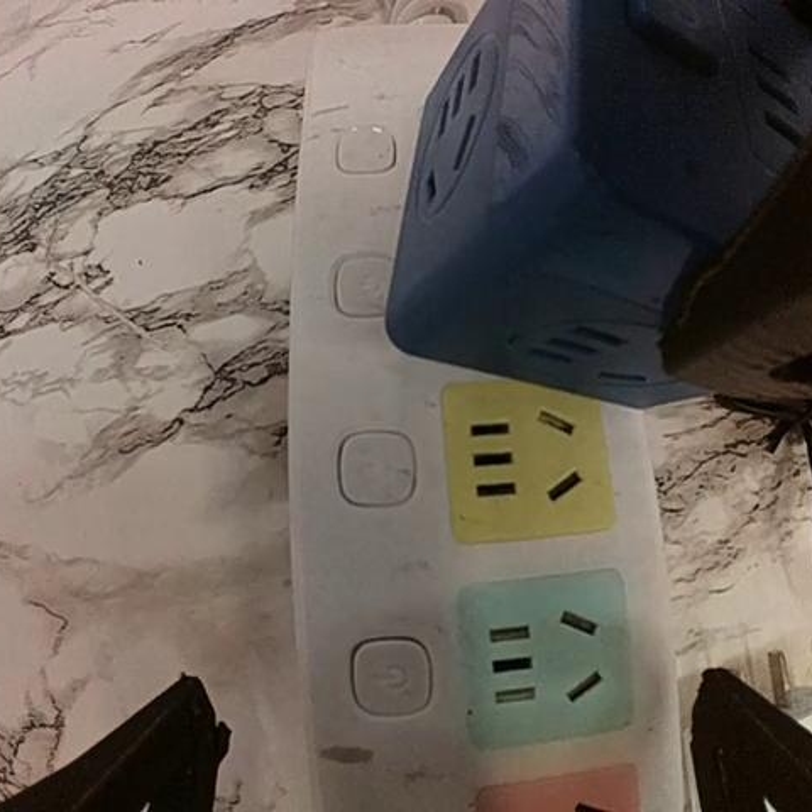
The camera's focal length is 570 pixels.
Reaching the blue cube plug means the fingers travel 1.2 centimeters right, 9.0 centimeters up and 1.3 centimeters back.
Measured along the approach axis, the fingertips are short of the power strip by 1.2 centimeters.
The left/right gap between the gripper fingers and the power strip measures 0.7 centimeters right.
